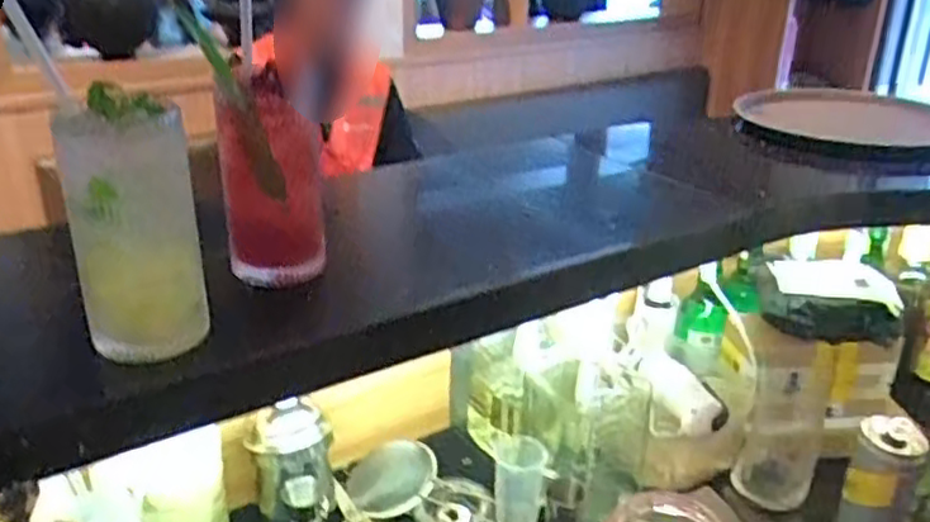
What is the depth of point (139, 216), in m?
0.452
